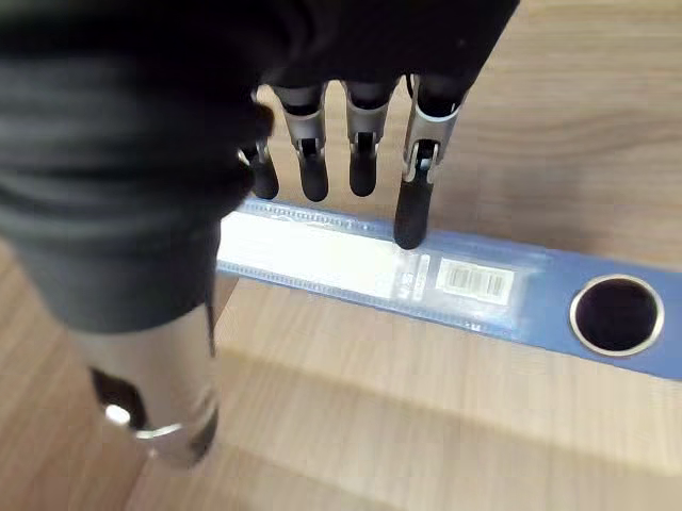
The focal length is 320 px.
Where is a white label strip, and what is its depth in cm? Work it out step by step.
Position in the image: (488, 284)
Edges: (471, 297), (478, 265)
Span in the image = sqrt((478 - 471)^2 + (297 - 265)^2) = 33 px
Real span ≈ 1.5 cm
Depth = focal length * real span / span in the image = 320 * 1.5 / 33 = 14.5 cm
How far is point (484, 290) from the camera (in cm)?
14.8
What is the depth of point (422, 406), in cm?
28.9
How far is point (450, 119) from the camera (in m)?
0.115
